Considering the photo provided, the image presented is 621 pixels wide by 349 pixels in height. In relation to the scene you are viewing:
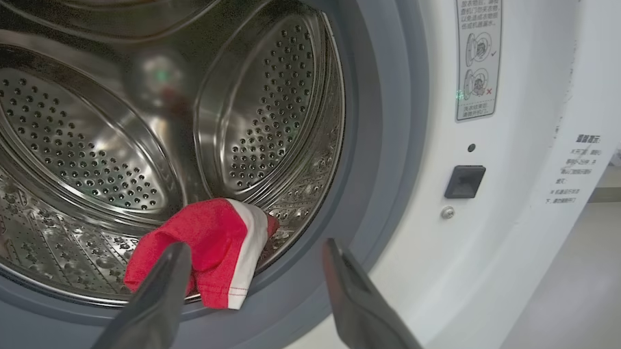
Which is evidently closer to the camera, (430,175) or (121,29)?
(430,175)

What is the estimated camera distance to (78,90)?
1.451 feet

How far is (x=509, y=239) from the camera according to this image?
0.237 m

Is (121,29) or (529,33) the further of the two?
(121,29)

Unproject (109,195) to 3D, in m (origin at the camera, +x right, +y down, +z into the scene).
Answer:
(-0.323, 0.032, 0.505)

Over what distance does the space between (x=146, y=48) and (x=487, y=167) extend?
42.0 cm

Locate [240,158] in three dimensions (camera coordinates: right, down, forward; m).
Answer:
(-0.113, -0.025, 0.541)

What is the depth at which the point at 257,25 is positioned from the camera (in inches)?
17.99

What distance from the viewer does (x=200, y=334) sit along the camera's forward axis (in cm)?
24.0

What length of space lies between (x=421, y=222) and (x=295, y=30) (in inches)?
13.41

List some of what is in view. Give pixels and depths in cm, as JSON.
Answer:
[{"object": "red garment", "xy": [216, 246], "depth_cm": 26.0}, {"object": "drum", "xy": [68, 123], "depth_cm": 45.5}]

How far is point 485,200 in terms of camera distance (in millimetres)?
235

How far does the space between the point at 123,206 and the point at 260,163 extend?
0.784ft

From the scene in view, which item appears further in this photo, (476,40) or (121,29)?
(121,29)

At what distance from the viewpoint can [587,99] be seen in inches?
8.03

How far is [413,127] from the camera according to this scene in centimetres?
19.7

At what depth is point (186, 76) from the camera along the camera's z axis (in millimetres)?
463

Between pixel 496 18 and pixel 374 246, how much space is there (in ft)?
0.461
